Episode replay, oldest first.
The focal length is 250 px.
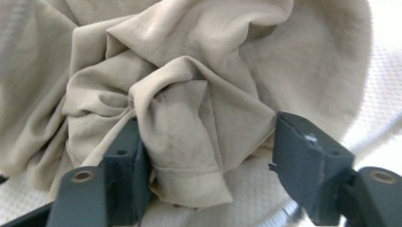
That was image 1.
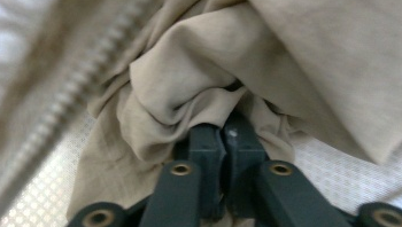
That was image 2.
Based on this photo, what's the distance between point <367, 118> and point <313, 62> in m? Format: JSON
{"value_m": 0.023}
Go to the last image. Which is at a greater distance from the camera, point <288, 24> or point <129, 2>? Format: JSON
{"value": "point <129, 2>"}
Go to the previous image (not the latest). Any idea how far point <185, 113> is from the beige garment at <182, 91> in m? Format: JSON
{"value_m": 0.008}
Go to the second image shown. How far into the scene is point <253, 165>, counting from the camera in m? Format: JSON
{"value_m": 0.075}
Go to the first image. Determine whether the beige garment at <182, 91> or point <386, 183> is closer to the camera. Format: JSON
{"value": "point <386, 183>"}
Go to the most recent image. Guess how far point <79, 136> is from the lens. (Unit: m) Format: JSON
{"value_m": 0.123}
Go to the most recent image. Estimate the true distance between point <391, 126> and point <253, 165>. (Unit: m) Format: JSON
{"value_m": 0.040}
